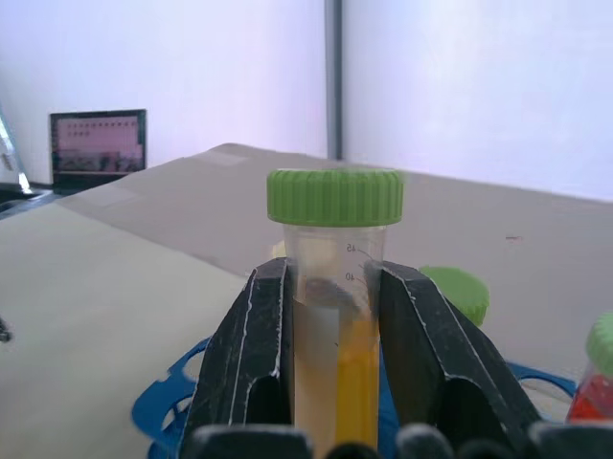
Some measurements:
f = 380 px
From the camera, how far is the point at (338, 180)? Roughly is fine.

8 cm

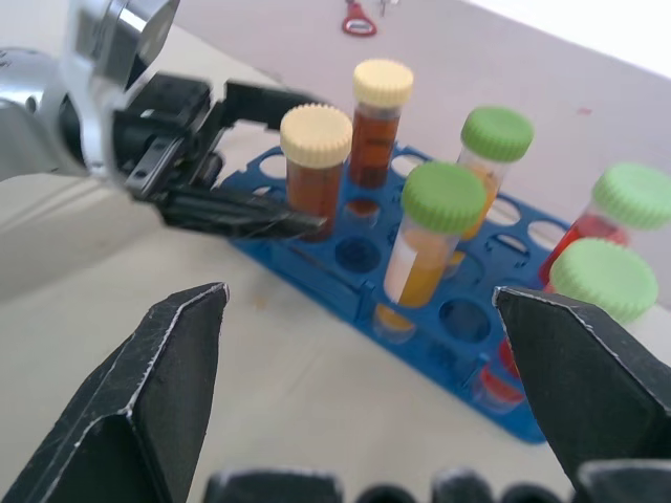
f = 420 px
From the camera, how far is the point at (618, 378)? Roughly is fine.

6 cm

